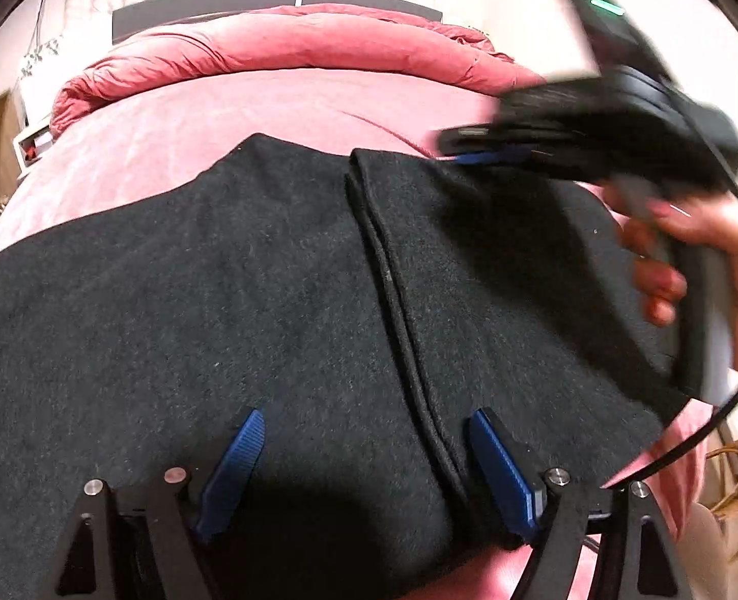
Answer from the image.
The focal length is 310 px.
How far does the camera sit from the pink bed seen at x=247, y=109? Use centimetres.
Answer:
33.2 cm.
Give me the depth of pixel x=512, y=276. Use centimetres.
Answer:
15.7 cm.
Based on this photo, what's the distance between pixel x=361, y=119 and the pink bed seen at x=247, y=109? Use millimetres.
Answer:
152 mm.
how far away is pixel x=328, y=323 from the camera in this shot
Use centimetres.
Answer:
13.4 cm.
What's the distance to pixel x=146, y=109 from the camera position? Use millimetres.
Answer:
353 mm.
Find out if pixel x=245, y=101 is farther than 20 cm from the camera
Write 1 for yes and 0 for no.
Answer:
1
